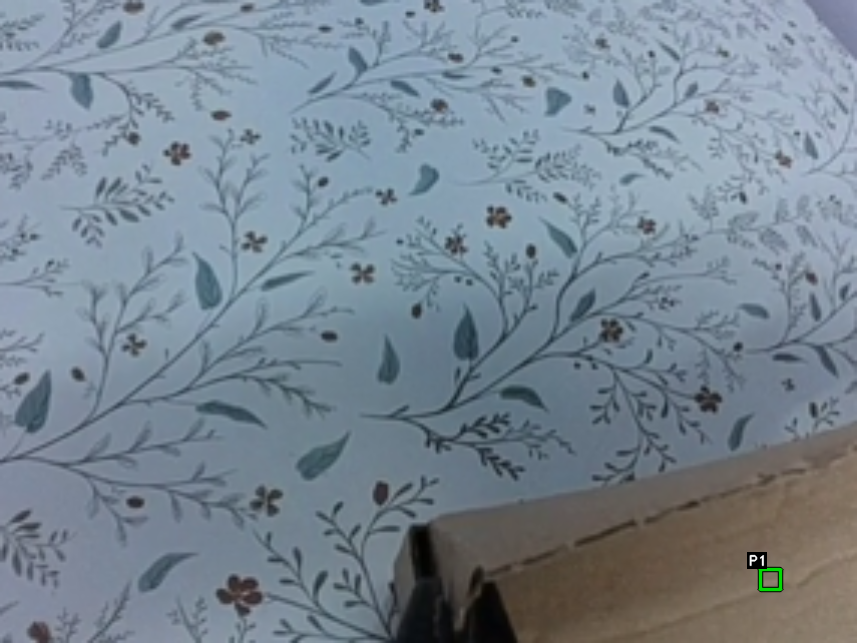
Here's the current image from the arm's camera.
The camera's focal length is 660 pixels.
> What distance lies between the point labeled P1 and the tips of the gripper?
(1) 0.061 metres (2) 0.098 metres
(2) 0.098 metres
